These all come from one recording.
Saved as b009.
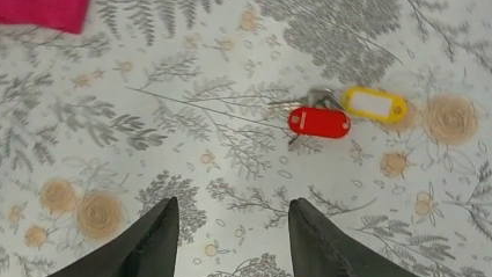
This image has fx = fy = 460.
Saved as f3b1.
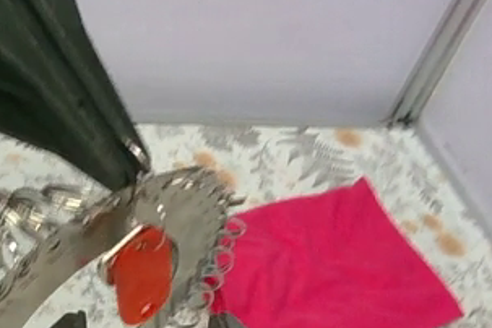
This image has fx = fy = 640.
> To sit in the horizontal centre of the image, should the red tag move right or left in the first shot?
left
